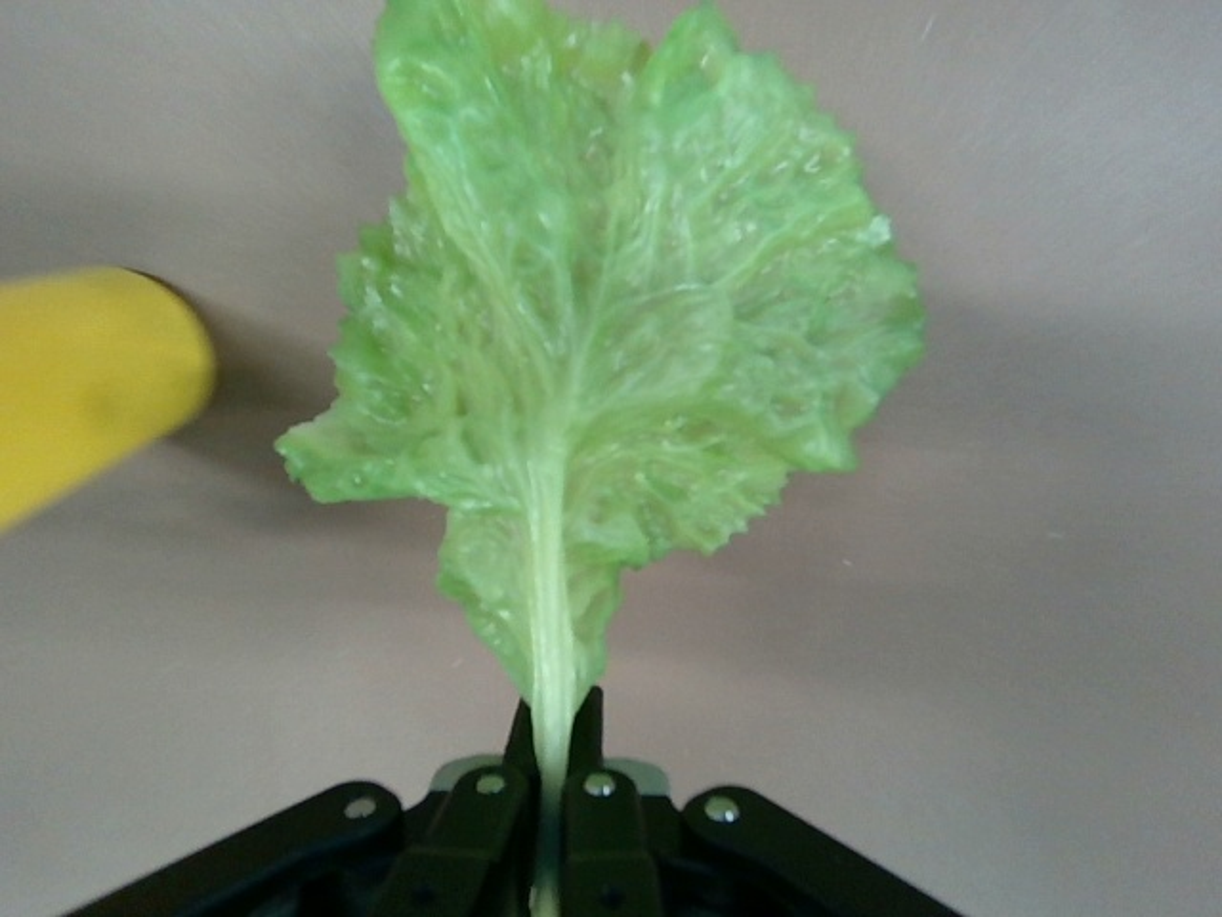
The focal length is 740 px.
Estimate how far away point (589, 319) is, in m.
0.127
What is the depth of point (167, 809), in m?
0.282
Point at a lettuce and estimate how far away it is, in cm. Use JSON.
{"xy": [631, 297], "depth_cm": 12.8}
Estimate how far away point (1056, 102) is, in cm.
18.0
